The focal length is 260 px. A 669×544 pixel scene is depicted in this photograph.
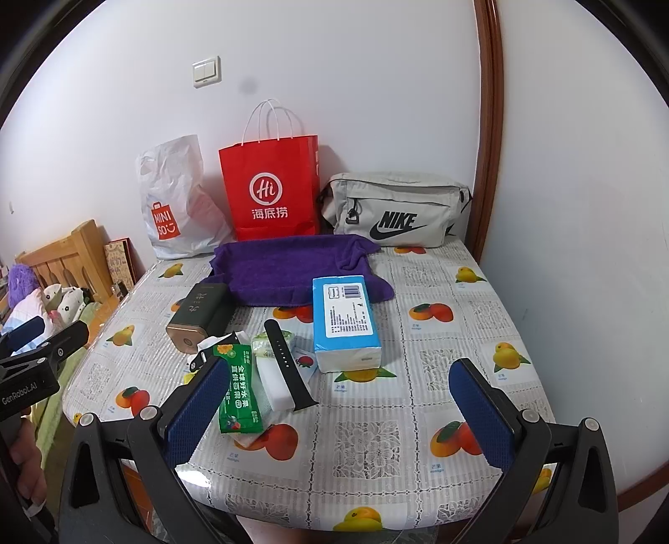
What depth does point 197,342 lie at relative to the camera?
35.6 cm

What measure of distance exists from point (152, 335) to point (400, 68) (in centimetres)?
87.3

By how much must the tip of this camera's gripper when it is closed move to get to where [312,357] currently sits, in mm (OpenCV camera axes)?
(-42, 73, 250)

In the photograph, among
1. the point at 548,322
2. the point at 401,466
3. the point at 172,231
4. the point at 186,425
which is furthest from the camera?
the point at 172,231

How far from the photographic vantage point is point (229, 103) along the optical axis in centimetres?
54.1

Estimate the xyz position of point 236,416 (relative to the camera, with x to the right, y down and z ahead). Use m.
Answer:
(-0.128, 0.162, 0.269)

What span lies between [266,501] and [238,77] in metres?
0.889

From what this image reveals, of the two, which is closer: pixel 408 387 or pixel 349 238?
pixel 408 387

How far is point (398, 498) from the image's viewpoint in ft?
0.688

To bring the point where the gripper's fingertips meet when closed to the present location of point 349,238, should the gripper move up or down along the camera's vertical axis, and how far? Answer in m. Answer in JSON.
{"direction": "up", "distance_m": 0.149}

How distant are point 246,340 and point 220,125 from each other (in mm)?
612

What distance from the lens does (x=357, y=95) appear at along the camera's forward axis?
1.807 feet

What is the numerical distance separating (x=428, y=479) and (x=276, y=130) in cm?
80.4

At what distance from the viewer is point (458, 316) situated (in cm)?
44.0

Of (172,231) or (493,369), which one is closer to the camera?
(493,369)

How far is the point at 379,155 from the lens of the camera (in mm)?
653

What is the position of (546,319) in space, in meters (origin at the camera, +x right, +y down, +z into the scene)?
(0.470, 0.078, 0.445)

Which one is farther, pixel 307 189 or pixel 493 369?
pixel 307 189

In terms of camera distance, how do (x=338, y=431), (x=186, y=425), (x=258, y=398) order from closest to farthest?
1. (x=186, y=425)
2. (x=338, y=431)
3. (x=258, y=398)

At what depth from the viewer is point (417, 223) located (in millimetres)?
605

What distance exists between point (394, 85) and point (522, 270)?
1.952 ft

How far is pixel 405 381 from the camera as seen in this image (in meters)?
0.342

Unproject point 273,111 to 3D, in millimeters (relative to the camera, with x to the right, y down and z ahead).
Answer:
(-181, -471, 569)

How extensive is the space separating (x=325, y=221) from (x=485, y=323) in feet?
1.628

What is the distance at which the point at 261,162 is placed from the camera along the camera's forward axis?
54.3 centimetres

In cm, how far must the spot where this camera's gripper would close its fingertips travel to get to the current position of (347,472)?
21.1

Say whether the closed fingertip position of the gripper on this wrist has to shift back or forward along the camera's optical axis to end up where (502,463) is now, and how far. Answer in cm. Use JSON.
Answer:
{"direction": "back", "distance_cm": 7.4}
